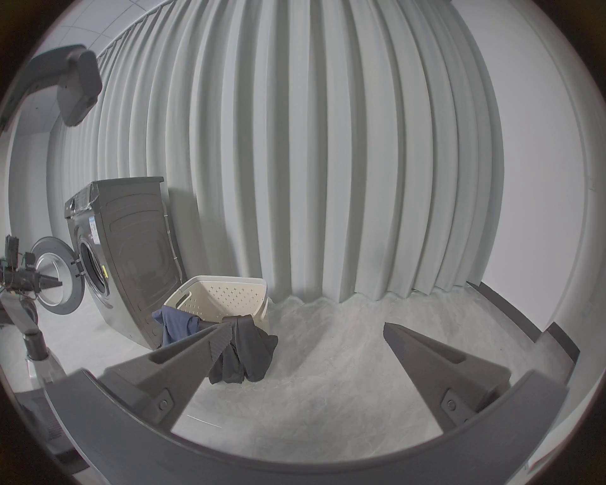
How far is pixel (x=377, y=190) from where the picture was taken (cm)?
84 centimeters
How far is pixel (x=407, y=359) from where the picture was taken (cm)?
7 centimeters
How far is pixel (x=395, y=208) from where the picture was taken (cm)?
81 centimeters
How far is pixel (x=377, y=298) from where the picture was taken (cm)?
101 centimeters
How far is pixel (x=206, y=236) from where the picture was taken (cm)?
90 centimeters
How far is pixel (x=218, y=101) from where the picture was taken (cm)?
71 centimeters
